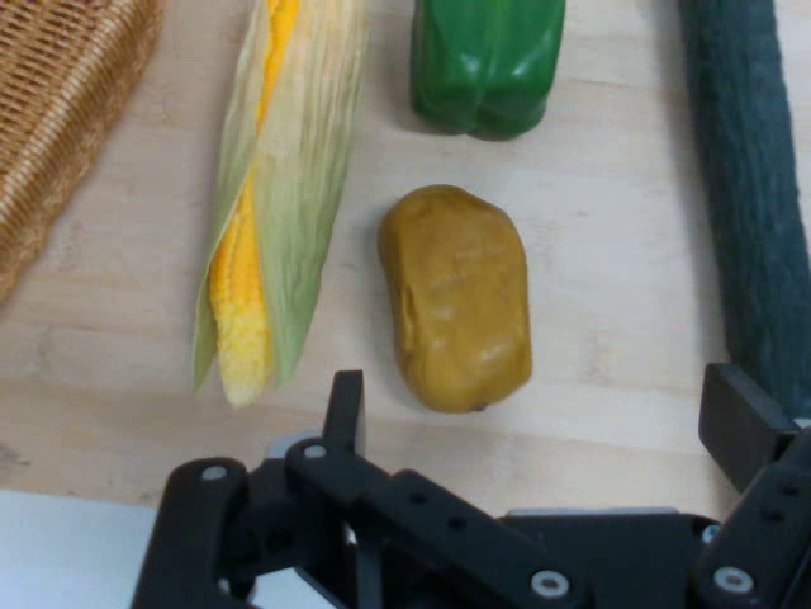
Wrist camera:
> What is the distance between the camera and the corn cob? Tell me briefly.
It's 296 millimeters away.
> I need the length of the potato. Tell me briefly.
My estimate is 91 millimeters.
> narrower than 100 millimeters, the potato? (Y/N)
Y
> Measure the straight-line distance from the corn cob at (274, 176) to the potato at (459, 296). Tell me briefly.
My estimate is 85 millimeters.
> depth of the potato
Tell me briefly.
Estimated at 284 millimeters.
